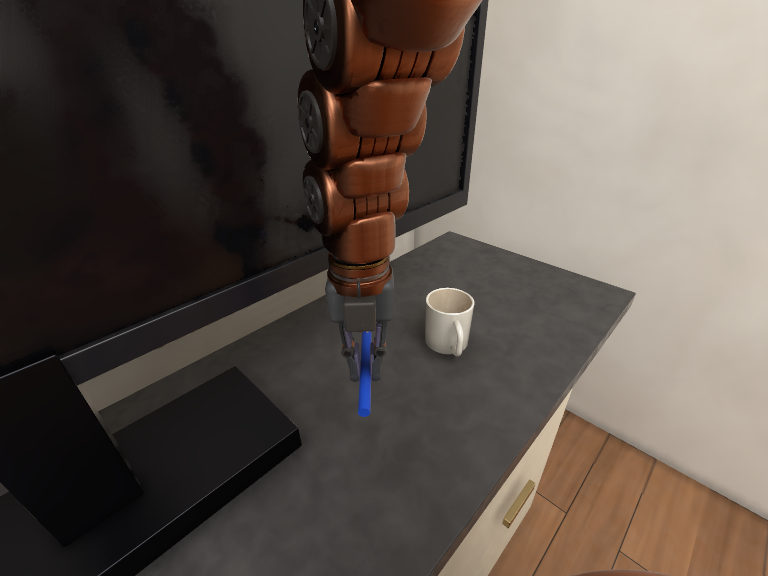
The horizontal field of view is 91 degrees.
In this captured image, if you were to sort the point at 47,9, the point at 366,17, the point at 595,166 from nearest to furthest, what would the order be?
1. the point at 366,17
2. the point at 47,9
3. the point at 595,166

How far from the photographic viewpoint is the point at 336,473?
1.672 ft

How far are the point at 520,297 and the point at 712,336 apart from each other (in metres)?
0.570

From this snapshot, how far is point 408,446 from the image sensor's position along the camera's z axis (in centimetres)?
54.2

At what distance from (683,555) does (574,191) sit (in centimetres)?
101.3

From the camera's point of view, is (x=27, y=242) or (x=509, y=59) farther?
(x=509, y=59)

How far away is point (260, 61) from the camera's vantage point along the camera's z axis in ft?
1.231

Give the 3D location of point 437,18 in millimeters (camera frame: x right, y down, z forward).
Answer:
(28, -142, 200)

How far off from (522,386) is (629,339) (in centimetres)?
71.6

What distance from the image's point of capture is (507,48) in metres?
1.058

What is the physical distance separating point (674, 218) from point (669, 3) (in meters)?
0.467

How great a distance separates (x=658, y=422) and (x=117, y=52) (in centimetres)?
150.6

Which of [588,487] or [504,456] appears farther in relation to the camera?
[588,487]

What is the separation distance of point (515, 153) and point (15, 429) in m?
1.222

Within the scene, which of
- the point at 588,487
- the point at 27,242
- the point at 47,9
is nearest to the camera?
the point at 47,9

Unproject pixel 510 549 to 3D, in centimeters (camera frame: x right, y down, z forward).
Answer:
(33.9, 70.1, 101.8)

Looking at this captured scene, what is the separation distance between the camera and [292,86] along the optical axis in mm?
408

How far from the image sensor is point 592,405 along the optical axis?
4.335 feet

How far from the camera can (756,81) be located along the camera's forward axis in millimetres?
761

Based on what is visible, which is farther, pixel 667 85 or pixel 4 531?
pixel 667 85

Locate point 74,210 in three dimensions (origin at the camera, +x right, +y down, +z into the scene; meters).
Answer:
(-0.254, -0.064, 0.312)

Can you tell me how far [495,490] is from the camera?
507mm

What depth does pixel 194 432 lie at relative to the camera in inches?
20.51
